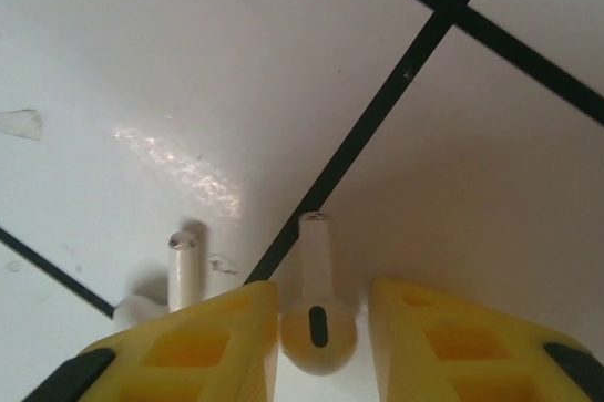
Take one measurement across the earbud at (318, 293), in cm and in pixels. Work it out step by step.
Physical span ≈ 3.2 cm
Endpoints: (318, 213), (318, 374)
Span in pixels = 374 − 213 = 161 px
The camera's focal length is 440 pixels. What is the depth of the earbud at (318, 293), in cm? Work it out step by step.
Depth = focal length × physical span ÷ span in pixels = 440 × 3.2 ÷ 161 = 8.7 cm
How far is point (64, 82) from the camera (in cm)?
9.3
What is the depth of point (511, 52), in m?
0.075
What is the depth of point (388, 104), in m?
0.081
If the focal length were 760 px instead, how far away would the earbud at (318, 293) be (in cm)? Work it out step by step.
Depth = focal length × physical span ÷ span in pixels = 760 × 3.2 ÷ 161 = 15.1 cm
